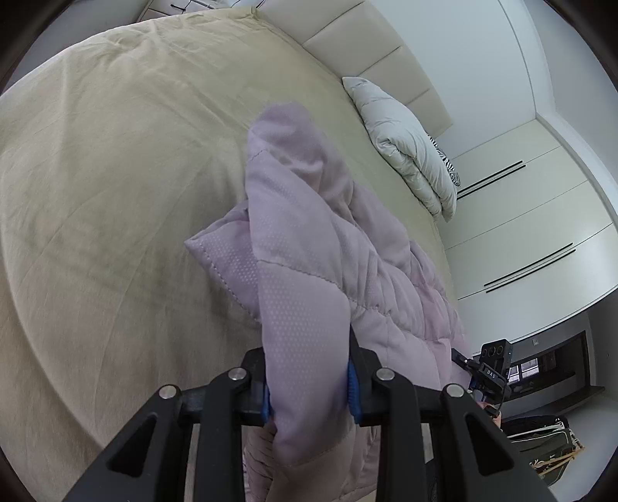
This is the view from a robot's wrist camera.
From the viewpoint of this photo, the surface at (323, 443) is 8.6 cm away.
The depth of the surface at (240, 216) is 14.4 cm.
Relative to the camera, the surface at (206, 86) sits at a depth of 24.2 cm.
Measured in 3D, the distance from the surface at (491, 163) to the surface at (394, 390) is 249.0 cm.
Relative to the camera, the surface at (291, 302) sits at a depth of 9.1 cm.
